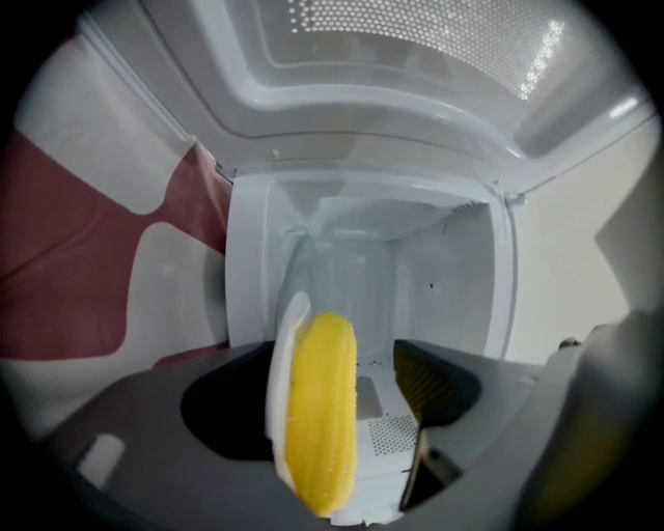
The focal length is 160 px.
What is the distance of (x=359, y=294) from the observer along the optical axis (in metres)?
0.348

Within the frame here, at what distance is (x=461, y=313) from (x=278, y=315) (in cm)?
18.1

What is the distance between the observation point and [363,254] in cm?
34.9

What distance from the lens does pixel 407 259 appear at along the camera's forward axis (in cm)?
28.6

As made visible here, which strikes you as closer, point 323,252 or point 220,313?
point 220,313

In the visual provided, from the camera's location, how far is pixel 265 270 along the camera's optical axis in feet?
0.324

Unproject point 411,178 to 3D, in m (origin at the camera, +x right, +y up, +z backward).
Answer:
(0.052, 0.059, -0.092)

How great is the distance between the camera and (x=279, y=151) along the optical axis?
0.075m

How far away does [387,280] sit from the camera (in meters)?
0.346

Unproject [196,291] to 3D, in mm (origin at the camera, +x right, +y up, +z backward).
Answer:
(-87, -17, -80)

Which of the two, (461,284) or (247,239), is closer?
(247,239)

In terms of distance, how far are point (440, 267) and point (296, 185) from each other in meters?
0.193

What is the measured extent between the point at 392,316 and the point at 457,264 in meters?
0.215

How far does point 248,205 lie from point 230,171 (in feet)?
0.088

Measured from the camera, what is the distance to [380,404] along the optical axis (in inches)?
7.69

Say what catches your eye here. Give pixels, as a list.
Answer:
- corn [316, 416]

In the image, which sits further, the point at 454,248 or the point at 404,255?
the point at 404,255

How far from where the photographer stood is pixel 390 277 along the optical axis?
34.3cm
